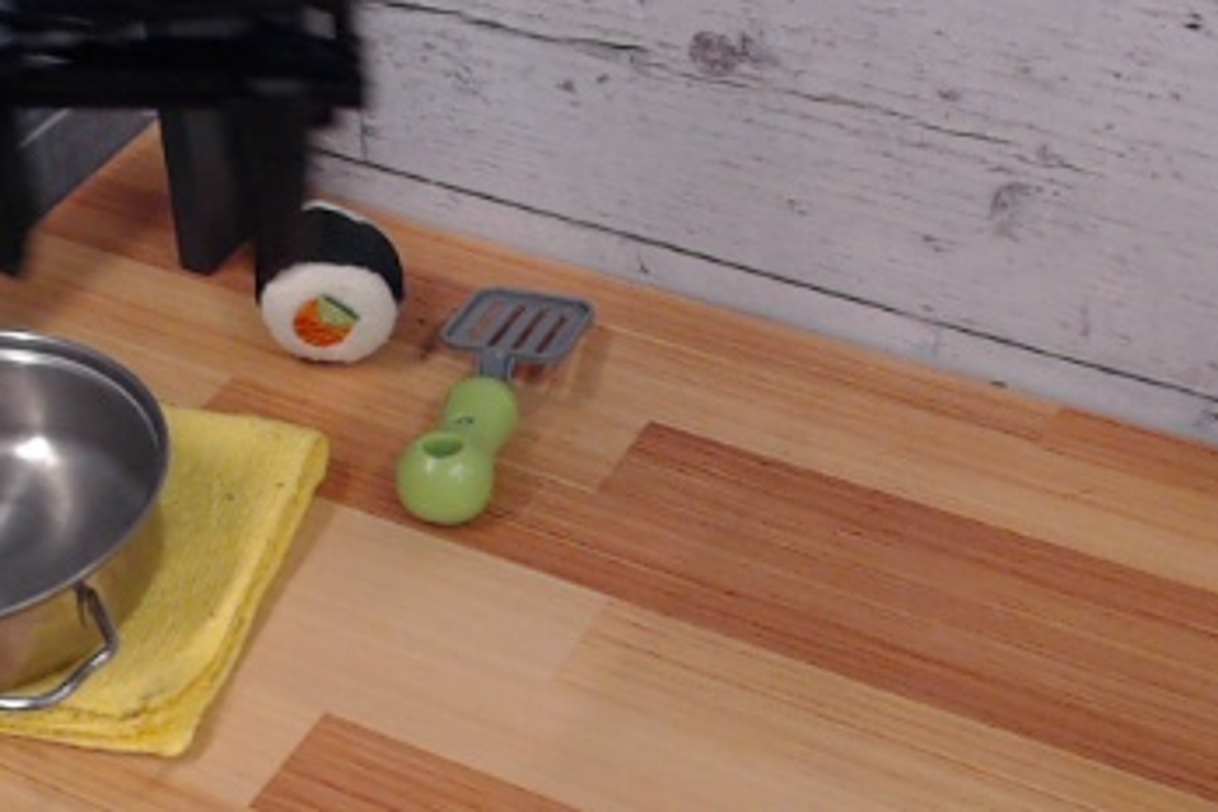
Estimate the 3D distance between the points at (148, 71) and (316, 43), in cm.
3.3
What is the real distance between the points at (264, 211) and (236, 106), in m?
0.03
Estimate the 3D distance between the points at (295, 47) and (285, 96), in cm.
1.0
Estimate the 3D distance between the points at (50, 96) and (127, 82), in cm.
1.6
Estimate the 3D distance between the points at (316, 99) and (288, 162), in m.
0.01
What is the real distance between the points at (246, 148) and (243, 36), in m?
0.02
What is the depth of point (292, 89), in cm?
40.4
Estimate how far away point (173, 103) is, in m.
0.42
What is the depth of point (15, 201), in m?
0.44
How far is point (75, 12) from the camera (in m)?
0.39
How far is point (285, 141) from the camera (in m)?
0.41
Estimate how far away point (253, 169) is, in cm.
41.9
